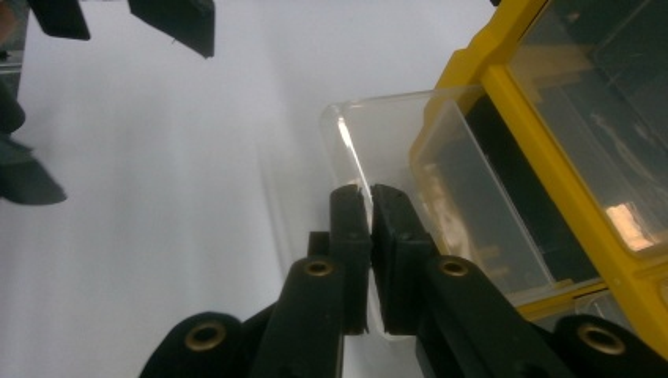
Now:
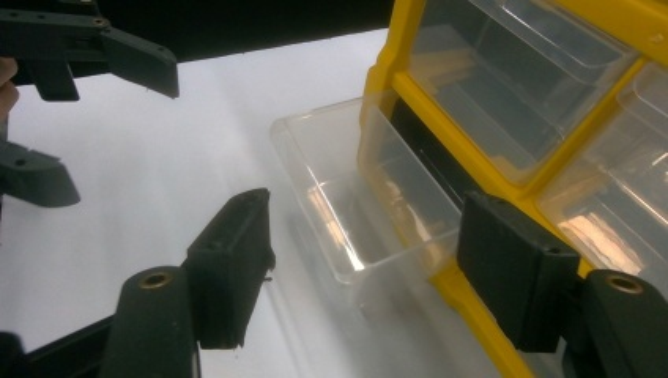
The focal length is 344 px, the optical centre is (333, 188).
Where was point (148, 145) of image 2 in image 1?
[176, 94]
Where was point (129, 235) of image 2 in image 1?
[144, 198]
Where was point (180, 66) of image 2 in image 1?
[222, 4]
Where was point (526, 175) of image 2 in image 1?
[654, 245]
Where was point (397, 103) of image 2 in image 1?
[481, 100]
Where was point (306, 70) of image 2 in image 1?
[364, 30]
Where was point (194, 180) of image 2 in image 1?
[222, 144]
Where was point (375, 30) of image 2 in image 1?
out of view
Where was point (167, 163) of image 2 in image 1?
[195, 118]
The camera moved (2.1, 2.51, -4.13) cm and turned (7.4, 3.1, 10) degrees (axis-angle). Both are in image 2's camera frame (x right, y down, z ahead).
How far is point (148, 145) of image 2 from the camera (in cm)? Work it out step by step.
Same point in image 1: (176, 94)
Lens distortion: small
Corrected for the turn = (176, 94) rotated by (-7.4, -3.1, -10) degrees = (146, 168)
Parallax in y = 168 - 145 = 23 px
Pixels from centre = 168 - 188 = -20 px
Depth = (focal length * move down - pixels from centre * move ahead) / parallax = (344 * 2.51 - (-20) * (-4.13)) / 23 = (863.44 - 82.6) / 23 = 780.84 / 23 = 33.9 cm
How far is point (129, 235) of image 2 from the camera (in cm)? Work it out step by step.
Same point in image 1: (144, 198)
Lens distortion: small
Corrected for the turn = (144, 198) rotated by (-7.4, -3.1, -10) degrees = (124, 280)
Parallax in y = 280 - 235 = 45 px
Pixels from centre = 280 - 188 = 92 px
Depth = (focal length * move down - pixels from centre * move ahead) / parallax = (344 * 2.51 - 92 * (-4.13)) / 45 = (863.44 - (-379.96)) / 45 = 1243.4 / 45 = 27.6 cm
